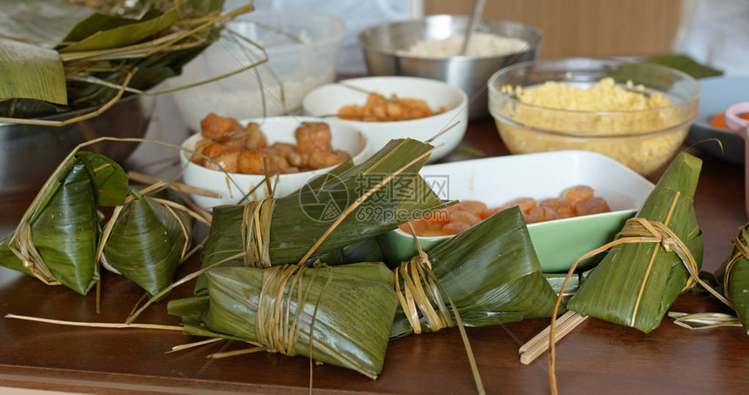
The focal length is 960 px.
Question: Along its longest axis, how long is the stainless steel bowl at (444, 67) (millimetres)? Tell me briefly.
Answer: 180 millimeters.

Question: Is the loose straw on table at (96, 323) or the white ceramic bowl at (538, 187) the nearer one? Answer in a sentence.
Answer: The loose straw on table is nearer the lens.

Question: Please compute the straight-line distance between the loose straw on table at (96, 323) and the stainless steel bowl at (444, 67). (in millimetres) Tell me briefly.
Answer: Roughly 463 millimeters in a straight line.

Question: Estimate how far from the lens the stainless steel bowl at (444, 67) is. (in millimetres) Tell me briefly.
Answer: About 940 millimeters from the camera.

Question: Distance from the green leaf bundle at (322, 210) to the white ceramic bowl at (538, 187) (millimetres)? Tell me briefly.
Answer: roughly 201 millimeters

